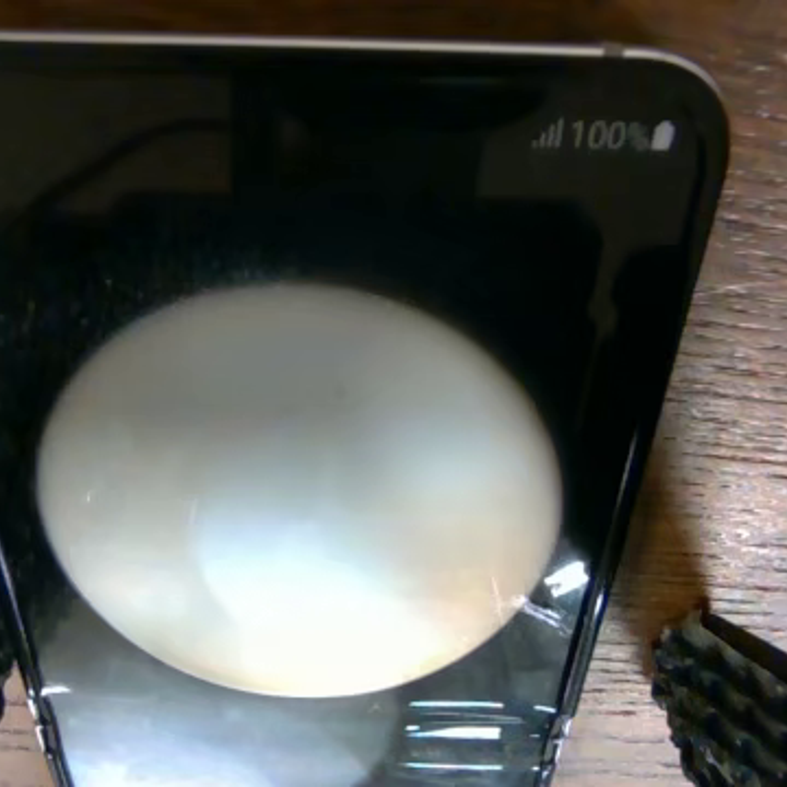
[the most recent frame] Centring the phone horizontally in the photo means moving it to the right.
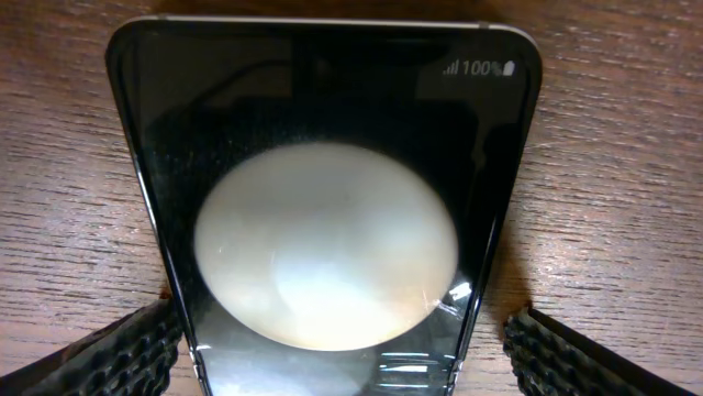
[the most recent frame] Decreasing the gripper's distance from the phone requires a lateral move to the left.
